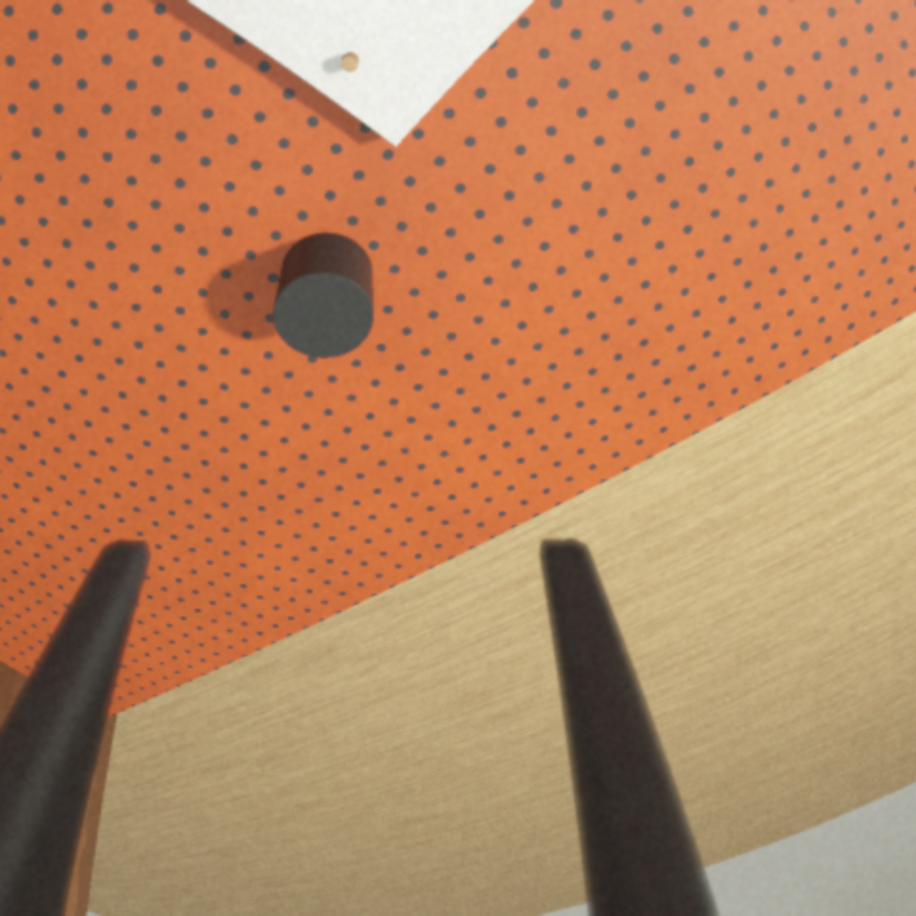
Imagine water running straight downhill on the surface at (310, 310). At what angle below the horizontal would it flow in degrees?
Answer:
0
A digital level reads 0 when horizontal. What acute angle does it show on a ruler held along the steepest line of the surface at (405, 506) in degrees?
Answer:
0
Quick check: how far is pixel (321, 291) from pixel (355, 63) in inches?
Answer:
3.9
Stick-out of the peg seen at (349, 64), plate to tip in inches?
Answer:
0.3
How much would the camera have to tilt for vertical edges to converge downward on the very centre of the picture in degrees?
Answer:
43
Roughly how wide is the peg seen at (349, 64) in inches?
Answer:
0.3
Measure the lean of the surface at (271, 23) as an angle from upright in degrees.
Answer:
90
